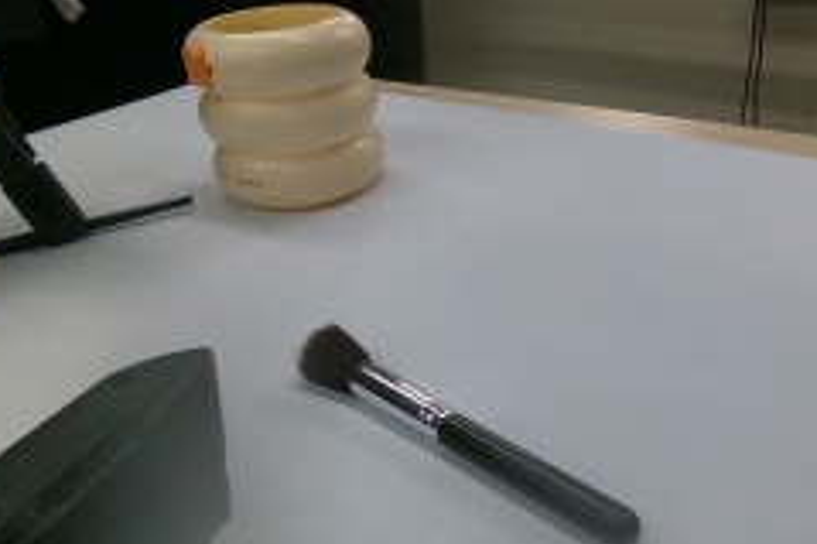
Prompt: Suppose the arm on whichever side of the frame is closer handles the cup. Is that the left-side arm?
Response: yes

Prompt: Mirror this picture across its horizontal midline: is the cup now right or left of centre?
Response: left

